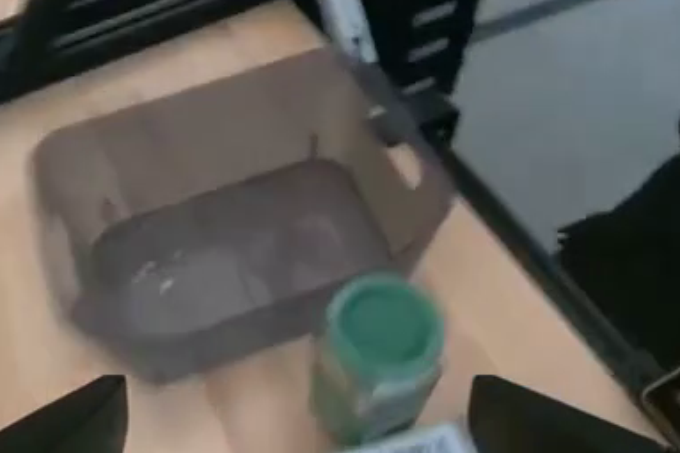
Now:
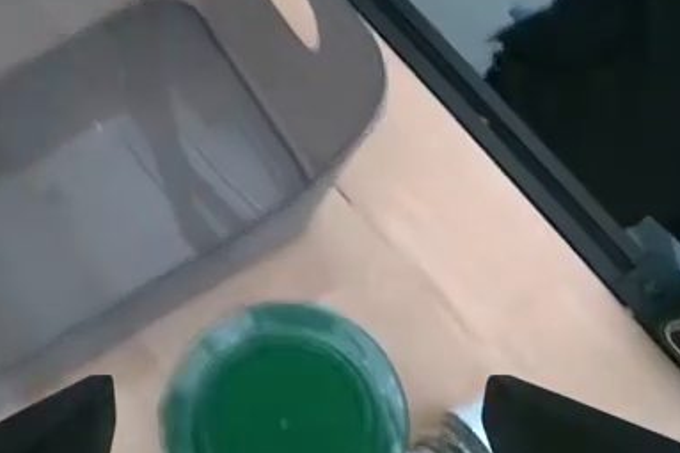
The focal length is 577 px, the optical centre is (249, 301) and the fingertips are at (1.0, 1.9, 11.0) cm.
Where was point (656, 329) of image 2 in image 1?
[638, 397]
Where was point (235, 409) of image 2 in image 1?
[359, 315]
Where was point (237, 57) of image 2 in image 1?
[364, 195]
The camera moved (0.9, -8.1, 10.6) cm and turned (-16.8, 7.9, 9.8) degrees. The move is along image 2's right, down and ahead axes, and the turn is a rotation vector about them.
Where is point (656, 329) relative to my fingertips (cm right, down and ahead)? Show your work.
Match in image 1: (638, 397)
Lens distortion: small
With the camera's turn undone = (638, 397) rotated by (16.8, -7.9, -9.8) degrees = (531, 169)
Disparity in y = 169 - 329 = -160 px
Pixels from centre = 169 - 301 = -132 px
Depth = (focal length * move down - pixels from centre * move ahead) / disparity = (577 * (-8.1) - (-132) * 10.6) / (-160) = (-4673.7 - (-1399.2)) / (-160) = -3274.5 / (-160) = 20.5 cm
Right of the camera ≈ 14.7 cm
Down from the camera ≈ 1.0 cm
Offset = (right, down, depth) - fingertips = (14.7, 1.0, 20.5) - (1.0, 1.9, 11.0) = (13.7, -0.9, 9.5) cm
Between the fingers? no
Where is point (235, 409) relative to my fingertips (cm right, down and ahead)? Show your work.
Match in image 1: (359, 315)
Lens distortion: small
With the camera's turn undone = (359, 315) rotated by (16.8, -7.9, -9.8) degrees = (267, 131)
Disparity in y = 131 - 409 = -278 px
Pixels from centre = 131 - 301 = -170 px
Depth = (focal length * move down - pixels from centre * move ahead) / disparity = (577 * (-8.1) - (-170) * 10.6) / (-278) = (-4673.7 - (-1802)) / (-278) = -2871.7 / (-278) = 10.3 cm
Right of the camera = (x - centre x) * depth / focal length = (235 - 249) * 10.3 / 577 = -0.2 cm
Down from the camera = (y - centre y) * depth / focal length = (409 - 301) * 10.3 / 577 = 1.9 cm
Offset = (right, down, depth) - fingertips = (-0.2, 1.9, 10.3) - (1.0, 1.9, 11.0) = (-1.2, 0.0, -0.7) cm
Between the fingers? yes
